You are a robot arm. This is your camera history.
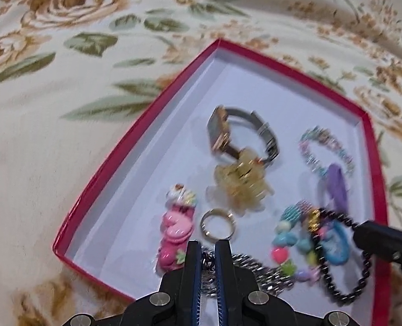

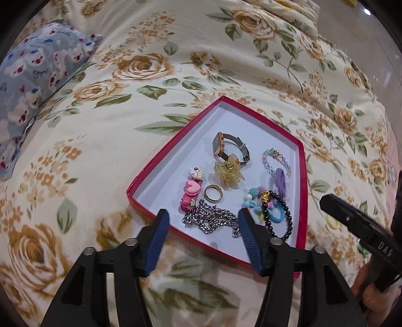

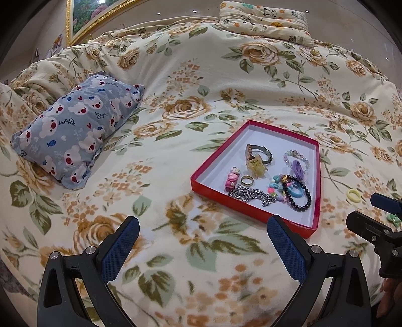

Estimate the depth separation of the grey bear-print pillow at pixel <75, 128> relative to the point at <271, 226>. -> 234 mm
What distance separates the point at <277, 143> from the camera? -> 370 mm
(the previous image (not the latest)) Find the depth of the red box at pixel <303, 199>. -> 206 mm
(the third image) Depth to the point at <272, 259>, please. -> 158 mm
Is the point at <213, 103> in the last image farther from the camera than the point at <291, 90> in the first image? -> yes
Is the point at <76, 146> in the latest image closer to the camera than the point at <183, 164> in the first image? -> no
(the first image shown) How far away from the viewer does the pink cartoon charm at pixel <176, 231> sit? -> 148 mm
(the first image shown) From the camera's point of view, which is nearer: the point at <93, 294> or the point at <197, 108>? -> the point at <93, 294>
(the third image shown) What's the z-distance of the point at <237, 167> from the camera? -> 295 mm
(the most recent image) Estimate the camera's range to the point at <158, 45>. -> 502 mm
